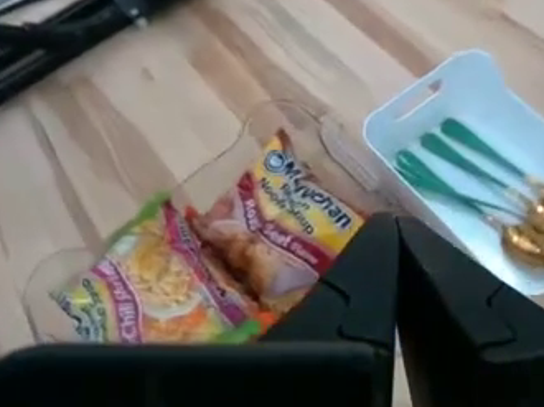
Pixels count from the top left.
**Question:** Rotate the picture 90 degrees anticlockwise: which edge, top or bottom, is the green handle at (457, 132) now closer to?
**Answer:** top

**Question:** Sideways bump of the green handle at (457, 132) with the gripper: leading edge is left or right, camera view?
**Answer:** right

